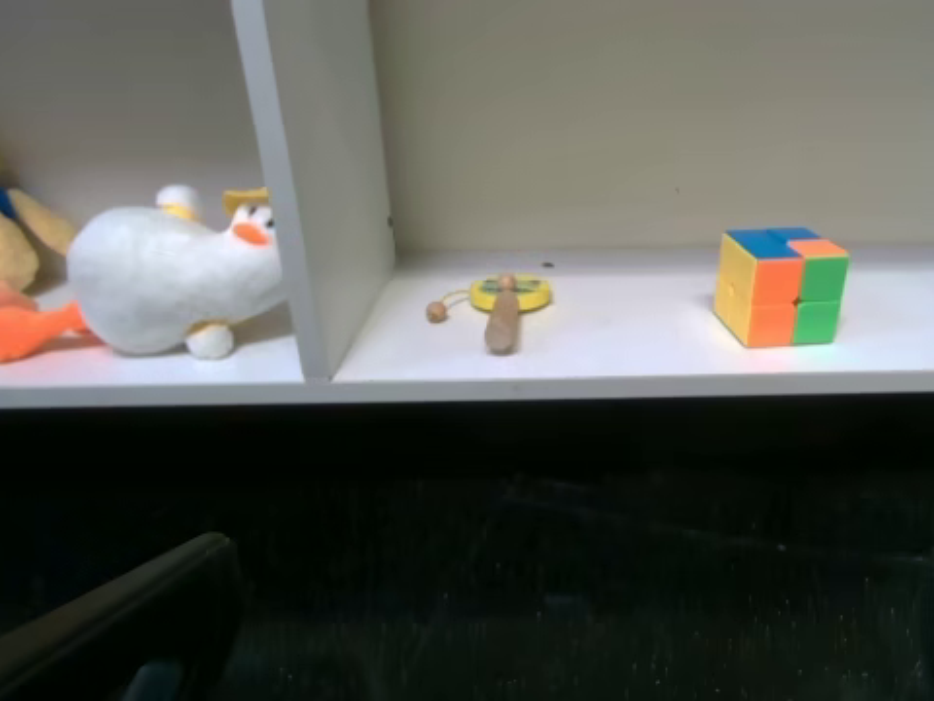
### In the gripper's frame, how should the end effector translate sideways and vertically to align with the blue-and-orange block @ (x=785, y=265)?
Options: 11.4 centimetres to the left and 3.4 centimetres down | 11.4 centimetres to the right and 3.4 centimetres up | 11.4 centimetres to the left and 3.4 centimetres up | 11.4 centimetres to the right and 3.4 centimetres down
11.4 centimetres to the right and 3.4 centimetres down

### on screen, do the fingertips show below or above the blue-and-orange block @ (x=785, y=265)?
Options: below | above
below

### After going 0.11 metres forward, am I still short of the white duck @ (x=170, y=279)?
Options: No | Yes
Yes

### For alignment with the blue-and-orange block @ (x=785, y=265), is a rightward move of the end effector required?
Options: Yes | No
Yes

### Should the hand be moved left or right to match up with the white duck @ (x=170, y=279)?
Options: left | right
left

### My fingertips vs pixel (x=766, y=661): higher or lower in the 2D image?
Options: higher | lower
higher

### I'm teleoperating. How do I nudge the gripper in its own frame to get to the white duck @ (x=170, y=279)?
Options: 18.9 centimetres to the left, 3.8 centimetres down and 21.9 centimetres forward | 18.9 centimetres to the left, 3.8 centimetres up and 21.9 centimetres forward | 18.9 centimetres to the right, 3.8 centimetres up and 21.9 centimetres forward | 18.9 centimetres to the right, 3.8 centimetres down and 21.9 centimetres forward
18.9 centimetres to the left, 3.8 centimetres down and 21.9 centimetres forward

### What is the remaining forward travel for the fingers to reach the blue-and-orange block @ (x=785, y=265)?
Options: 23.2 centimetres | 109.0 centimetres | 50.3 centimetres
23.2 centimetres

